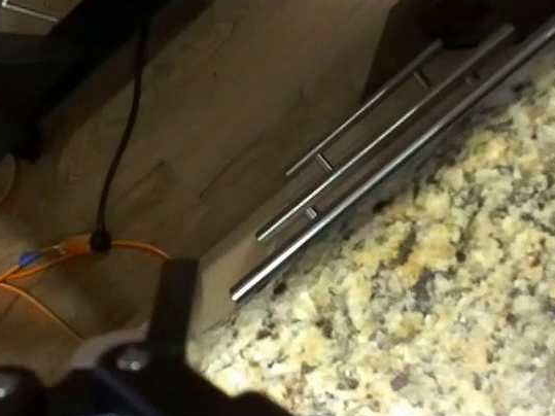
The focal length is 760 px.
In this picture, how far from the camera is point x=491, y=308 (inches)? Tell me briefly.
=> It's 10.8 in away.
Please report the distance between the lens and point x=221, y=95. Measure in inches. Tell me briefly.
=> About 44.5 in from the camera.
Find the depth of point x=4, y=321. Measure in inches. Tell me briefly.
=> Its depth is about 47.8 in.
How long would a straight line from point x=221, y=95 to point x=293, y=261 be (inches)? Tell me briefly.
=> Straight line: 34.0 in.
